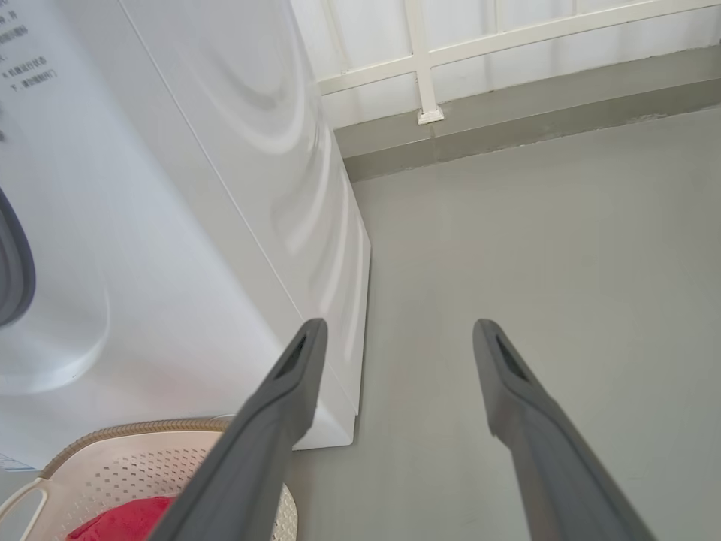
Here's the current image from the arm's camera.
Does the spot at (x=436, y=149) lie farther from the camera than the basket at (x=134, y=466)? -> Yes.
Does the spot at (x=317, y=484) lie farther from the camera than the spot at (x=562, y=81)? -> No.
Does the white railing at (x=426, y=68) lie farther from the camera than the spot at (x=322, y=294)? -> Yes.
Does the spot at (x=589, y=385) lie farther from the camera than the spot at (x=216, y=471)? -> Yes.
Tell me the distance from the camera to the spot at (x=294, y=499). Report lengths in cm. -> 42.2 cm.
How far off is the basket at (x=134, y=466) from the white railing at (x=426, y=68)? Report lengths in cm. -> 109.2 cm.
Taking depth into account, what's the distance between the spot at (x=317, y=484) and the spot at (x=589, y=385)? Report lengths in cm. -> 37.7 cm.
